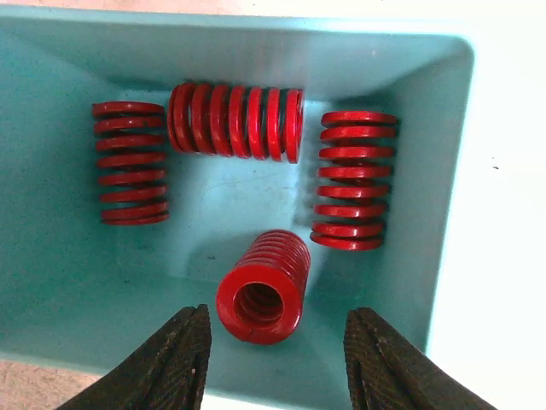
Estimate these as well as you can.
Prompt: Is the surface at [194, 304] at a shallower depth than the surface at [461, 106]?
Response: No

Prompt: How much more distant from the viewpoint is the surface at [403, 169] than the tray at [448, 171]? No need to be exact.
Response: 0.03 m

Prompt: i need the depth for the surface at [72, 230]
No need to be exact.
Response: 0.14 m

